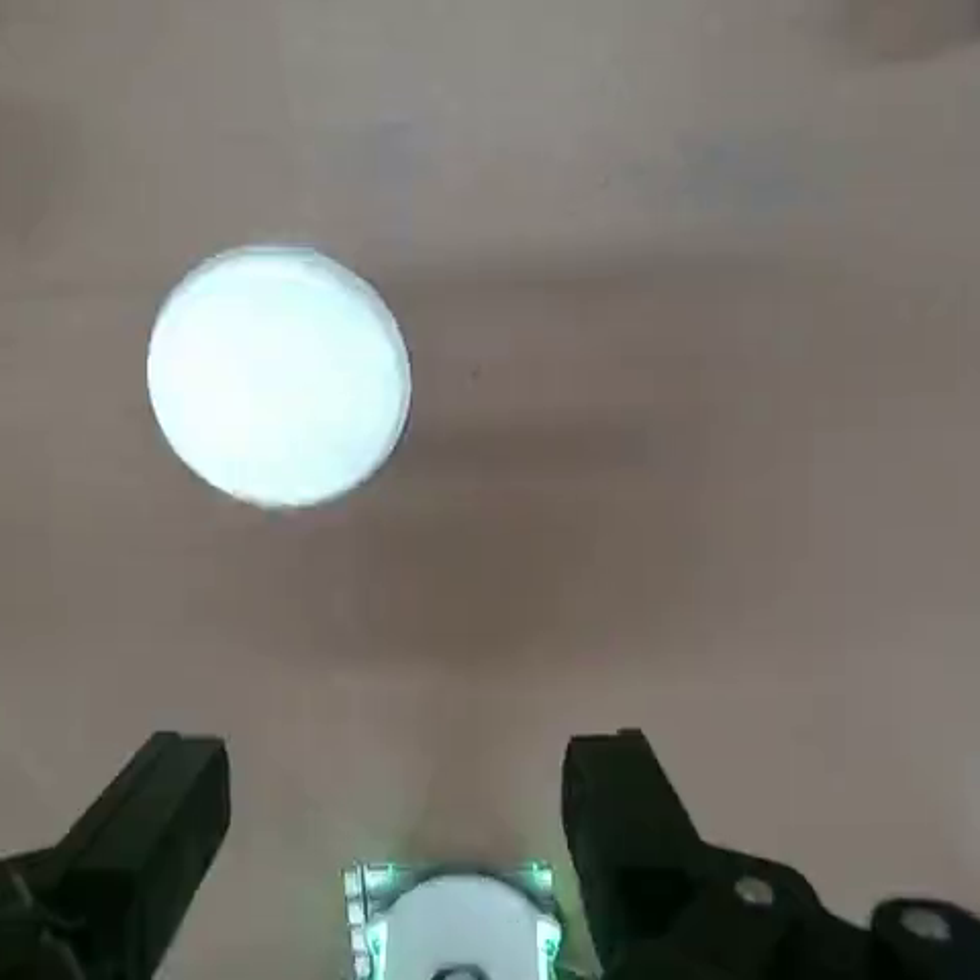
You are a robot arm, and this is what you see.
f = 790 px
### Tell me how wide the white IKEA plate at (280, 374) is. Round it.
Around 18 cm

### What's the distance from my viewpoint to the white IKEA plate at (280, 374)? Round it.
Around 52 cm

